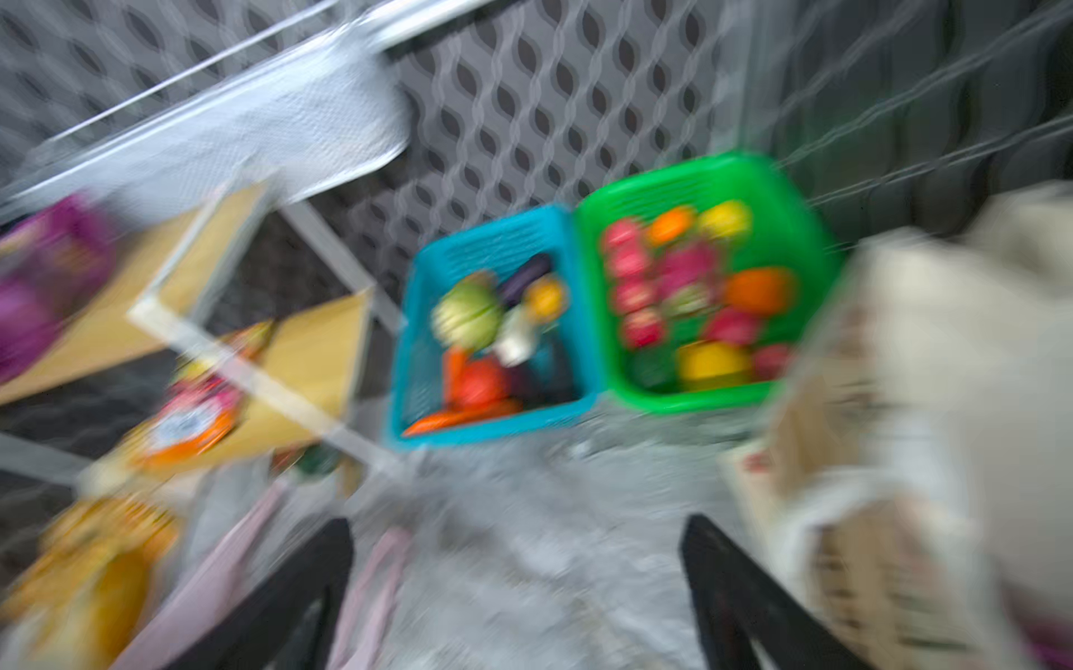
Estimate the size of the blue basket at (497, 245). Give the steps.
Actual size: about 27.4 cm
Opposite edges: (396, 346), (591, 308)
Apparent size = sqrt((591 - 396)^2 + (346 - 308)^2) = 199 px
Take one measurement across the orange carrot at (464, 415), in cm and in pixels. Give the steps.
Actual size: about 14.1 cm
Opposite edges: (409, 427), (520, 403)
Apparent size = sqrt((520 - 409)^2 + (427 - 403)^2) = 114 px
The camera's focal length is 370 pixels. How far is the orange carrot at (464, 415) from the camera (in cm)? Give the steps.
Depth = focal length * actual size / apparent size = 370 * 14.1 / 114 = 45.8 cm
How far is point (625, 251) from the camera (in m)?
0.571
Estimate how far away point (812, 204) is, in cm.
44.8
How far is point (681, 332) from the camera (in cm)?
48.9
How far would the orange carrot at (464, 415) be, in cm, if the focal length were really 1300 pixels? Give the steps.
Depth = focal length * actual size / apparent size = 1300 * 14.1 / 114 = 160.8 cm
